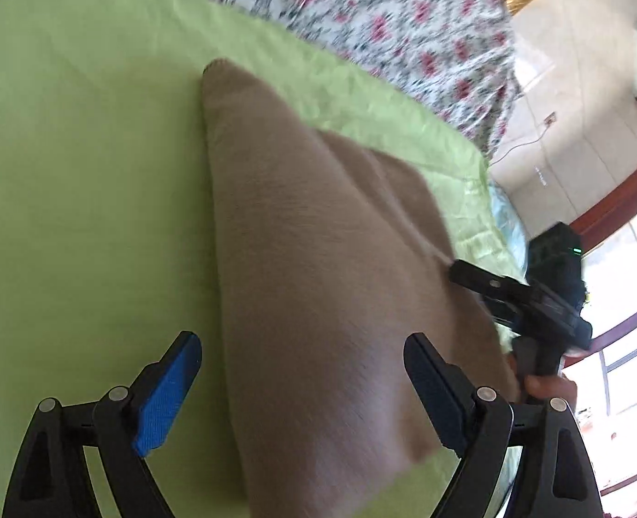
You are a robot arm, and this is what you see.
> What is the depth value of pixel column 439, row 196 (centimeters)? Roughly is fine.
approximately 42 centimeters
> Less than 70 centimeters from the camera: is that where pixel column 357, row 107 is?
yep
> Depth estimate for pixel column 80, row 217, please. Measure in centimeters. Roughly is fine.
approximately 12 centimeters
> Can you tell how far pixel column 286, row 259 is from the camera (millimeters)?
approximately 134 millimeters
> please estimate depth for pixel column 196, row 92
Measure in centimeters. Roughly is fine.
approximately 20 centimeters
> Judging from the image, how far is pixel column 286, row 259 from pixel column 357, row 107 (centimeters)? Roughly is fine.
approximately 31 centimeters
